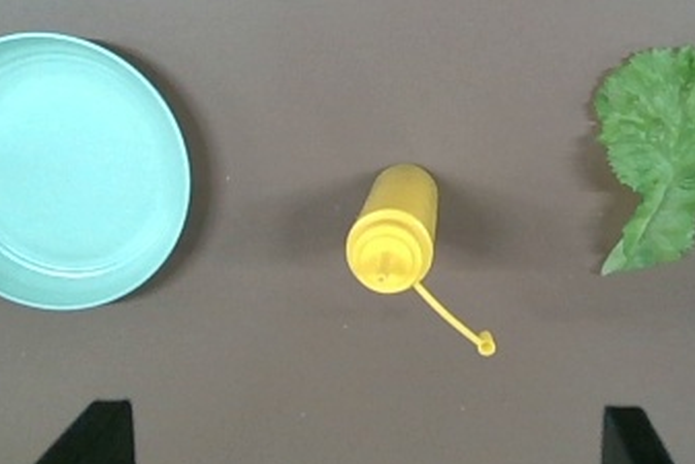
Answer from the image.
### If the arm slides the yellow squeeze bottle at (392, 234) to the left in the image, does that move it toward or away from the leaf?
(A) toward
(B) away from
B

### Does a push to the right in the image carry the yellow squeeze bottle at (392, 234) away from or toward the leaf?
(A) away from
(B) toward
B

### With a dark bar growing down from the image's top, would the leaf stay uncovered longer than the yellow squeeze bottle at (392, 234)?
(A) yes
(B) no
B

